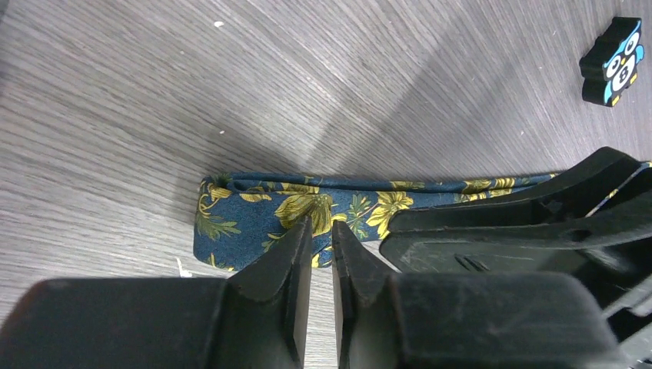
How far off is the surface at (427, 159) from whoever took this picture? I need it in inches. It's roughly 9.2 in from the lens.
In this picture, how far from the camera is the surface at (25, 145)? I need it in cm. Its depth is about 11.9 cm.
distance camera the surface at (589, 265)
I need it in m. The depth is 0.129 m.
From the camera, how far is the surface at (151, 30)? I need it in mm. Close to 123 mm.
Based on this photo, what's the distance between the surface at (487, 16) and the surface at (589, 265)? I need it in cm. Close to 15.6 cm.
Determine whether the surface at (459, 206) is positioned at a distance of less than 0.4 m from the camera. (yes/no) yes
